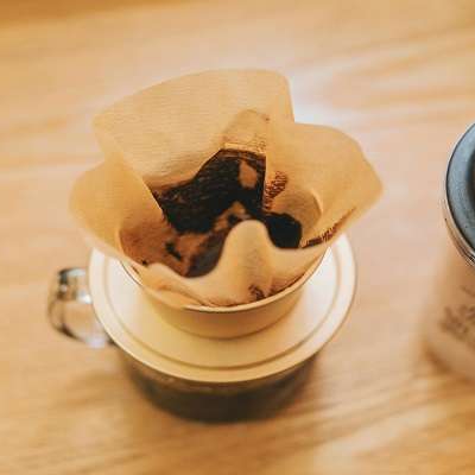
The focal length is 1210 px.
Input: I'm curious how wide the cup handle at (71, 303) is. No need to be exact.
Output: 2 centimeters.
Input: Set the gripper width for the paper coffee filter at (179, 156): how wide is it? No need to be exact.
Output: 12 centimeters.
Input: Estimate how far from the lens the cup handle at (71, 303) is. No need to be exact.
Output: 58 centimeters.
